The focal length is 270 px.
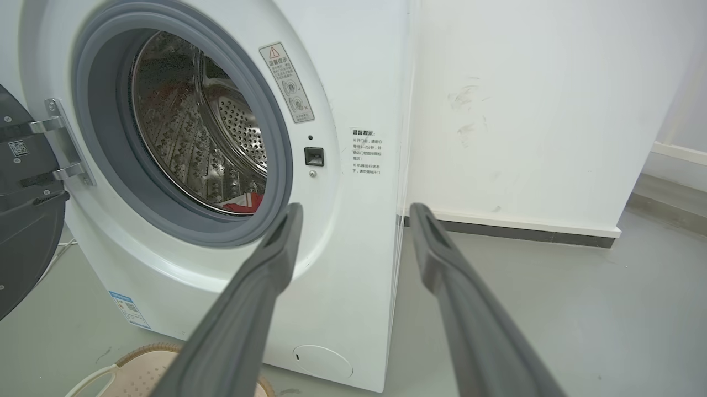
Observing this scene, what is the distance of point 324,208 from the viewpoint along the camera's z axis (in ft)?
1.12

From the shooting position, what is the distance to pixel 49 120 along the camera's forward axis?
1.219ft

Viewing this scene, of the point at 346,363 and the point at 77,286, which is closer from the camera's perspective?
the point at 346,363

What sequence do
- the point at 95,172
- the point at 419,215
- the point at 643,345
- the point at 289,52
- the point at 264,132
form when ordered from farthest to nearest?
1. the point at 643,345
2. the point at 95,172
3. the point at 264,132
4. the point at 289,52
5. the point at 419,215

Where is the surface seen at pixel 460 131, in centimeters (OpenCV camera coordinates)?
(32.6, -19.1, 80.9)

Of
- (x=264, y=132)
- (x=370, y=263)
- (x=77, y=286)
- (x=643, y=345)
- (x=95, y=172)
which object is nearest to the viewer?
(x=264, y=132)

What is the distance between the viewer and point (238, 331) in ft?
0.20

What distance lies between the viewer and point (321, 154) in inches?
12.06

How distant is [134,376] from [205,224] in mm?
287

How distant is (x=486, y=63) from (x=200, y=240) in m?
0.79

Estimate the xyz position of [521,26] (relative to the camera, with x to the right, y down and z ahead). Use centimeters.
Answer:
(42.5, -42.2, 66.0)

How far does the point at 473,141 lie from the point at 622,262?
599 millimetres

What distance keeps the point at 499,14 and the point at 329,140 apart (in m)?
0.66

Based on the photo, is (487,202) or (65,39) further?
(487,202)

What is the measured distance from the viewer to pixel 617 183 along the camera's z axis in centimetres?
76.5

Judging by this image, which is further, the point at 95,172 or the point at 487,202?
the point at 487,202

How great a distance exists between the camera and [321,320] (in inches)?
16.73

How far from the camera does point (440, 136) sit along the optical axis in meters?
0.83

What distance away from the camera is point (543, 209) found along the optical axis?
848mm

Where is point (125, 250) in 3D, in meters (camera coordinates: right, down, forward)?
(-0.397, 0.099, 0.467)

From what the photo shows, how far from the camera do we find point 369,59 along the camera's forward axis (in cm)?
23.5

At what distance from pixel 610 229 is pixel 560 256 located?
0.18 metres

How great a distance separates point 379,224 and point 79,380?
73.2 cm
